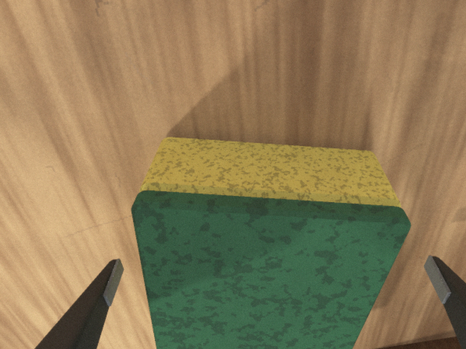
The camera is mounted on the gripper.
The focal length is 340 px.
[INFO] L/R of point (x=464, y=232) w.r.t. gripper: Right
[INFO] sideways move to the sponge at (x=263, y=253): Left 0.5 centimetres
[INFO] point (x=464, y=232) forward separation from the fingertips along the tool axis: 1.3 centimetres
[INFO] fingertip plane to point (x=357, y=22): 1.5 centimetres
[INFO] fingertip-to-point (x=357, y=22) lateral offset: Right 1.8 centimetres
